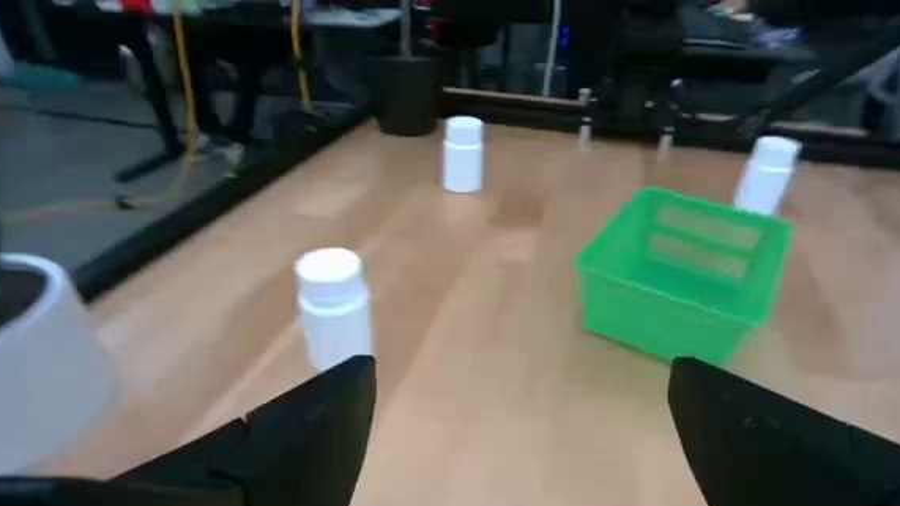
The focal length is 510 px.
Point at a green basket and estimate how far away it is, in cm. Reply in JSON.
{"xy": [681, 265], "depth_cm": 42.1}
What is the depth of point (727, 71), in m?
1.018
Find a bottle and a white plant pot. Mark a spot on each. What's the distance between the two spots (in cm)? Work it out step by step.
Bottle: at (334, 308), depth ≈ 28.3 cm
White plant pot: at (33, 371), depth ≈ 23.8 cm
Offset across the image ≈ 13.5 cm
Depth offset = 28.3 - 23.8 = 4.5 cm
Distance = √(offset across the image² + depth offset²) = √(13.5² + 4.5²) = 14.2 cm
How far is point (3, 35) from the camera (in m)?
3.953
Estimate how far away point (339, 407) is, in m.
0.084
